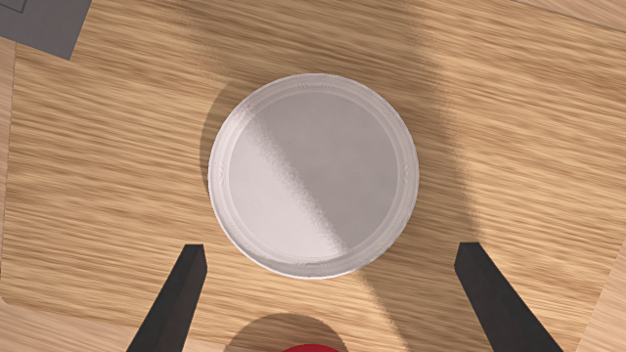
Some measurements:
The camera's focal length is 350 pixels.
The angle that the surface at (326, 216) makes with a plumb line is 90°.
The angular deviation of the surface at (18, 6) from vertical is 37°.
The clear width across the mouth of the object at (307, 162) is 7.4 inches.
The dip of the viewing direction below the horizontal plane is 78°.
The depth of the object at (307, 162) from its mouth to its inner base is 0.6 inches.
